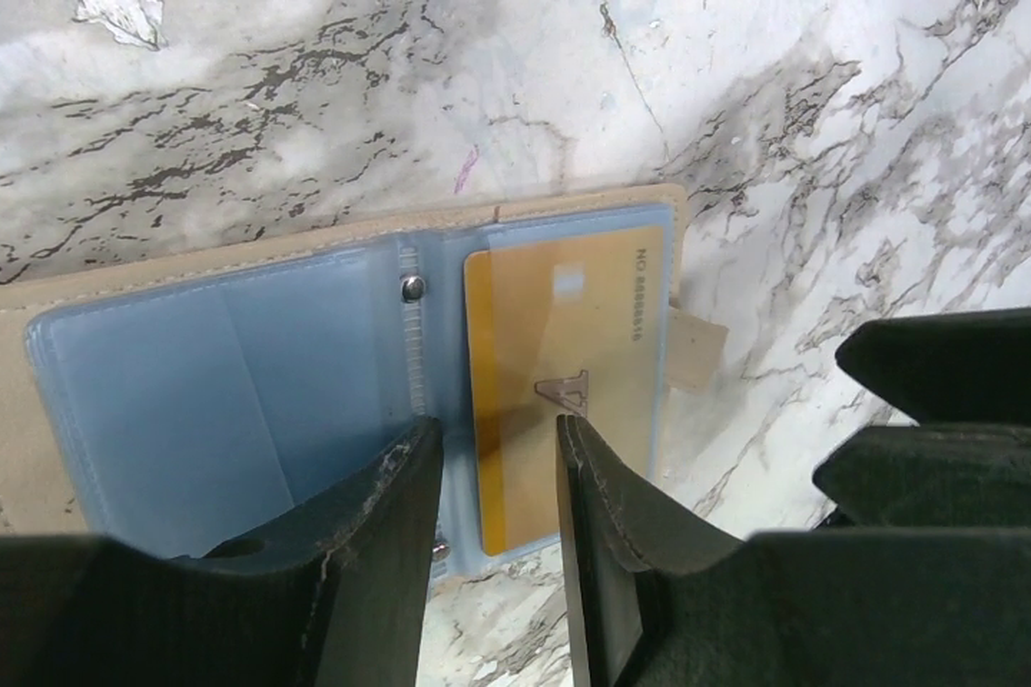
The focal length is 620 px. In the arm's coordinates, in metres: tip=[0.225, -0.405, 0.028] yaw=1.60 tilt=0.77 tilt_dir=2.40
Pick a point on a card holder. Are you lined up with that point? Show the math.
Card holder: pixel (232, 382)
Going straight down, the gripper lands at: (493, 423)
Error right in the picture: about -0.055 m
Error up in the picture: about 0.024 m
Picture right, in the arm's axes = (cos(yaw), sin(yaw)) = (cos(1.60), sin(1.60)) = (-0.029, 1.000)
Picture up, in the arm's axes = (-sin(yaw), cos(yaw)) = (-1.000, -0.029)
Move = error right * picture right + error up * picture up = -0.055 * (-0.029, 1.000) + 0.024 * (-1.000, -0.029) = (-0.022, -0.056) m
Target = tip + move = (0.225, -0.405) + (-0.022, -0.056) = (0.203, -0.461) m
Length of the move = sqrt((-0.022)^2 + (-0.056)^2) = 0.060 m
Lined up (within 0.02 m)? 0.060 >= 0.02, so no
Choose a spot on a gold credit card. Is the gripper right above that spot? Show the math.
Gold credit card: pixel (564, 296)
Going straight down, the gripper lands at: (493, 423)
Error right in the picture: about 0.019 m
Error up in the picture: about 0.030 m
Picture right, in the arm's axes = (cos(yaw), sin(yaw)) = (cos(1.60), sin(1.60)) = (-0.029, 1.000)
Picture up, in the arm's axes = (-sin(yaw), cos(yaw)) = (-1.000, -0.029)
Move = error right * picture right + error up * picture up = 0.019 * (-0.029, 1.000) + 0.030 * (-1.000, -0.029) = (-0.031, 0.018) m
Target = tip + move = (0.225, -0.405) + (-0.031, 0.018) = (0.194, -0.387) m
Length of the move = sqrt((-0.031)^2 + 0.018^2) = 0.036 m
Lined up (within 0.02 m)? 0.036 >= 0.02, so no
